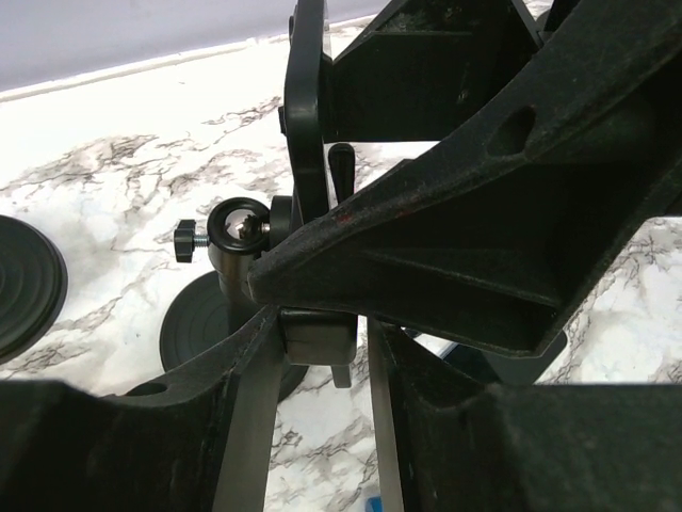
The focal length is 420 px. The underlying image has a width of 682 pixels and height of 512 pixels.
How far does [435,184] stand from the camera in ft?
0.259

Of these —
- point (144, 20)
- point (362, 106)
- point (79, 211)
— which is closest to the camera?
point (362, 106)

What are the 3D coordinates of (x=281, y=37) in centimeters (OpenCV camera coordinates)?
(-6.7, -24.0, 44.6)

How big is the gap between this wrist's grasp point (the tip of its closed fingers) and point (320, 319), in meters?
0.020

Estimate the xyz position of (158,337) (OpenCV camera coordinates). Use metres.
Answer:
(-0.137, 0.057, 0.307)

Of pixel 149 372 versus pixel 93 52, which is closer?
pixel 149 372

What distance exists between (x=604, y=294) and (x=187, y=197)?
418mm

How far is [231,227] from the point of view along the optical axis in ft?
0.523

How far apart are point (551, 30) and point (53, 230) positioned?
34.7 cm

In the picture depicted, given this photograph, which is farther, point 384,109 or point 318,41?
point 384,109

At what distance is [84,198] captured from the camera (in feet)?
1.086

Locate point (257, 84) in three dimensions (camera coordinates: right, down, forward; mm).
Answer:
(-86, -176, 414)

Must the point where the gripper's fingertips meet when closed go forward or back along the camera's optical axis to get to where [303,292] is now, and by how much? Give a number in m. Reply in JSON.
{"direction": "back", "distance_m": 0.035}

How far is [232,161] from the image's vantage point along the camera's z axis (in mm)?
376

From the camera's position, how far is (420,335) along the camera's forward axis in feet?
1.177

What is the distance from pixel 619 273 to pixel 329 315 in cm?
43.2

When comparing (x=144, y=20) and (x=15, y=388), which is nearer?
(x=15, y=388)

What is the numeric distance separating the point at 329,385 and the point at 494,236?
0.256 metres

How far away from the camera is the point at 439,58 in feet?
0.470

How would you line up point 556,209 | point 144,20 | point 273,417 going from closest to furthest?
1. point 556,209
2. point 273,417
3. point 144,20

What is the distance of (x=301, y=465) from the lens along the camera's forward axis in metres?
0.300

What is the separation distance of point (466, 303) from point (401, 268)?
0.87 inches

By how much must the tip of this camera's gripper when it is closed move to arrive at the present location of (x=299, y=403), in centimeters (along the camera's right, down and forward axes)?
(-2.7, 8.9, 16.6)

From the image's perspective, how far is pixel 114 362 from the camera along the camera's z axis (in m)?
0.294

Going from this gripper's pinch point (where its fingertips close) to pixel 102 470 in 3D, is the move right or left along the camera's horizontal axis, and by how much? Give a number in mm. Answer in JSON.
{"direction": "left", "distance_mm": 18}

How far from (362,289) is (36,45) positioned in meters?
0.387

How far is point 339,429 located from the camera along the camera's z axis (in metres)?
0.316
